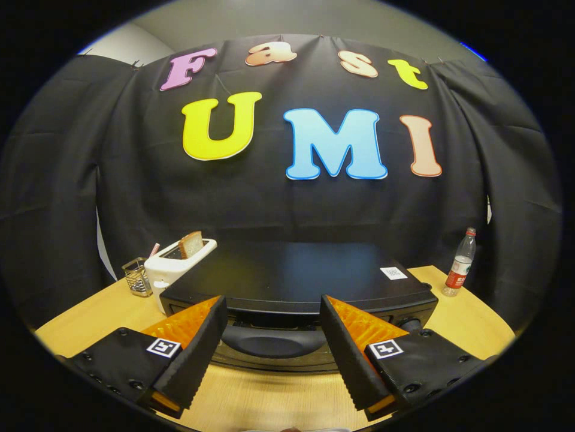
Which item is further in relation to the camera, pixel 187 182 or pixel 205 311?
pixel 187 182

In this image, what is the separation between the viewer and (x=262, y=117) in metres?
0.64

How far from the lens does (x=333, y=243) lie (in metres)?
0.38

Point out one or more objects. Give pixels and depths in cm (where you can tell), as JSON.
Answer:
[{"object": "wooden table", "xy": [88, 317]}, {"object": "small wire basket", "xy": [137, 276]}, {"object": "black toaster oven", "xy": [303, 272], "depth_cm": 25.8}, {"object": "curved door handle", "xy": [274, 342]}, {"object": "plastic bottle", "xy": [460, 263]}, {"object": "white pop-up toaster", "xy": [175, 263], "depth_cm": 33.6}]

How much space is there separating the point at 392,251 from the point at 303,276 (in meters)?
0.57

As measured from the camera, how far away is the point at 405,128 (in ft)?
2.02

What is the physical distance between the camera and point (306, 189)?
65.7 centimetres

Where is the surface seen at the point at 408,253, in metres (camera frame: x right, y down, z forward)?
(0.483, 0.163, 0.660)

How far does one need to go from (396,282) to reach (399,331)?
6.16 inches

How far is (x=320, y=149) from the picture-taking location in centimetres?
64.0

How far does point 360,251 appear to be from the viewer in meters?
0.33

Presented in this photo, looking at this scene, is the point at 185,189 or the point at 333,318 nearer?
the point at 333,318

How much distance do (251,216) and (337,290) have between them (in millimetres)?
511

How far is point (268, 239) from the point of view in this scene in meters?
0.68

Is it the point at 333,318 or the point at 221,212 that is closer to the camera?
the point at 333,318

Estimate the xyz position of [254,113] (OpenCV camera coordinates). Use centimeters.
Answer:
(-12.0, -44.2, 63.8)

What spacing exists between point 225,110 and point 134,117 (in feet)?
1.77

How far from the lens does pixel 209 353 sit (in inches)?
3.20
